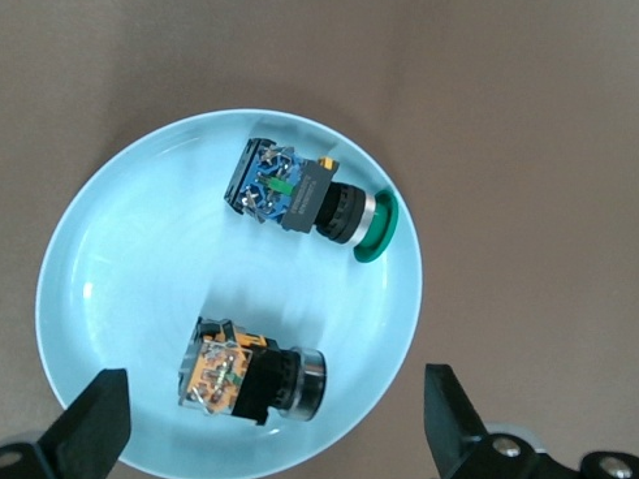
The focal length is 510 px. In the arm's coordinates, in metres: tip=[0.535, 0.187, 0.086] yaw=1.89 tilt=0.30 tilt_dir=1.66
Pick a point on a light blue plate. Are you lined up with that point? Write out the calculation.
Light blue plate: pixel (149, 253)
Where the gripper would land: (236, 282)
Error right in the picture ≈ -0.042 m
Error up in the picture ≈ 0.020 m
Picture right, in the arm's axes = (cos(yaw), sin(yaw)) = (cos(1.89), sin(1.89)) = (-0.314, 0.949)
Picture up, in the arm's axes = (-sin(yaw), cos(yaw)) = (-0.949, -0.314)
Move = error right × picture right + error up × picture up = -0.042 × (-0.314, 0.949) + 0.020 × (-0.949, -0.314) = (-0.006, -0.046) m
New position = tip + move = (0.535, 0.187) + (-0.006, -0.046) = (0.529, 0.141) m
Distance to move = √((-0.006)² + (-0.046)²) = 0.046 m
Lined up (within 0.02 m)? 0.046 ≥ 0.02, so no
